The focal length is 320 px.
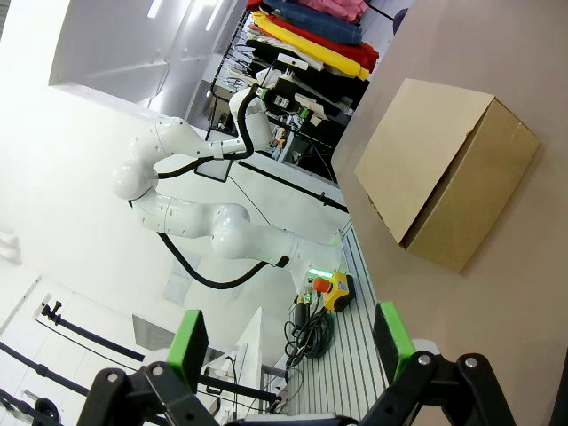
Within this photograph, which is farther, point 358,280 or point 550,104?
point 358,280

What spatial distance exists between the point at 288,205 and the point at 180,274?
1.079m

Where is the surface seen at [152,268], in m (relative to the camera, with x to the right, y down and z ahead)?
(-1.005, 0.378, 2.280)

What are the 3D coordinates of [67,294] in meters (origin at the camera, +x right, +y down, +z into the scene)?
(-1.981, 0.691, 2.415)

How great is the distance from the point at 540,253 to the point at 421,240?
12.7cm

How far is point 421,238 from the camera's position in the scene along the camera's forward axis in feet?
1.033

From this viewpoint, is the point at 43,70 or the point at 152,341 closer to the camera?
the point at 152,341

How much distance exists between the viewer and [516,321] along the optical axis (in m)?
0.228

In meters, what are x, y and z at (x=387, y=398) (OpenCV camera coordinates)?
(0.029, 0.051, 0.077)

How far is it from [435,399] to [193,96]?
6414mm

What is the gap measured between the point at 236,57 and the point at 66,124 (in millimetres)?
1246

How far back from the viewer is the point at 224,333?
2462 millimetres

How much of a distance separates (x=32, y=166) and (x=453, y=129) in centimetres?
258.6

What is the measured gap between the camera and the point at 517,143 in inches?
10.22

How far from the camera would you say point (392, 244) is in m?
0.492

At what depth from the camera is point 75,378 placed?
1.921m

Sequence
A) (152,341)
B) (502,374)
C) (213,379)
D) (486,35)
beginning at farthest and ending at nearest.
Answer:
(152,341)
(213,379)
(486,35)
(502,374)

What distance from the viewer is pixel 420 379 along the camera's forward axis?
83 mm

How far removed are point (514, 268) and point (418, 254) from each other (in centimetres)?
10.6

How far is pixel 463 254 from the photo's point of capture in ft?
1.041

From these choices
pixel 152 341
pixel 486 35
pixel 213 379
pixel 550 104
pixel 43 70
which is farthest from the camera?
pixel 43 70

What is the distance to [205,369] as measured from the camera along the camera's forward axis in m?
1.196

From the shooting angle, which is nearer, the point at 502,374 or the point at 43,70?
the point at 502,374
